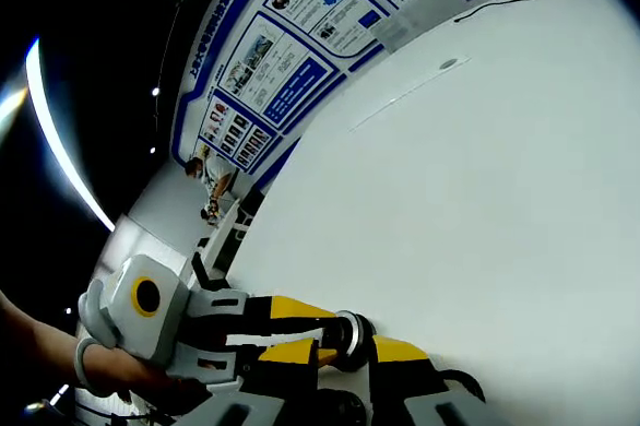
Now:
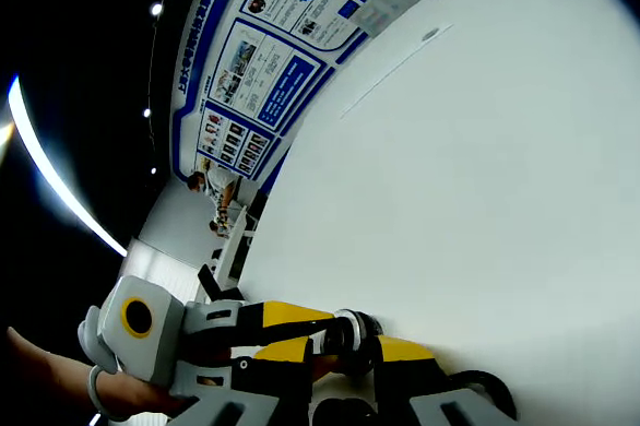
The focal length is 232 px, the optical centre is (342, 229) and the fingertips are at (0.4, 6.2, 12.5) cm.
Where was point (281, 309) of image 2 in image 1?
[288, 304]
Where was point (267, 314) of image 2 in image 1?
[274, 307]
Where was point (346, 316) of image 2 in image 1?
[346, 316]
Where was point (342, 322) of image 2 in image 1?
[342, 322]
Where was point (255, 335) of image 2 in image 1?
[259, 325]
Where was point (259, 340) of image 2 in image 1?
[262, 329]
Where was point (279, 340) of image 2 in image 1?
[282, 333]
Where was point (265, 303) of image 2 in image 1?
[274, 297]
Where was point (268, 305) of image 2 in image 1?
[276, 299]
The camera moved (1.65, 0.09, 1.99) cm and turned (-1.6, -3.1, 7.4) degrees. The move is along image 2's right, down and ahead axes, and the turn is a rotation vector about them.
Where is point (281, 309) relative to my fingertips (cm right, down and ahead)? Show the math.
Same point in image 1: (288, 304)
Lens distortion: small
With the camera's turn undone = (288, 304) rotated by (1.6, 3.1, -7.4) degrees = (311, 302)
Disparity in x = 311 - 281 = 30 px
Pixels from centre = 311 - 342 = -31 px
Depth = (focal length * move right - pixels from centre * move ahead) / disparity = (232 * 1.65 - (-31) * 1.99) / 30 = (382.8 - (-61.69)) / 30 = 444.49 / 30 = 14.8 cm
Right of the camera ≈ -4.2 cm
Down from the camera ≈ 5.5 cm
Offset = (right, down, depth) - fingertips = (-4.2, 5.5, 14.8) - (0.4, 6.2, 12.5) = (-4.6, -0.7, 2.3) cm
Between the fingers? no
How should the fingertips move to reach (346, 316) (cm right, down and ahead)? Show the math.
Same point in image 1: (346, 316)
Lens distortion: small
With the camera's turn undone = (346, 316) rotated by (1.6, 3.1, -7.4) degrees = (369, 307)
Disparity in x = 369 - 346 = 23 px
Pixels from centre = 369 - 342 = 27 px
Depth = (focal length * move right - pixels from centre * move ahead) / disparity = (232 * 1.65 - 27 * 1.99) / 23 = (382.8 - 53.73) / 23 = 329.07 / 23 = 14.3 cm
Right of the camera ≈ 0.2 cm
Down from the camera ≈ 5.6 cm
Offset = (right, down, depth) - fingertips = (0.2, 5.6, 14.3) - (0.4, 6.2, 12.5) = (-0.2, -0.6, 1.8) cm
Between the fingers? no
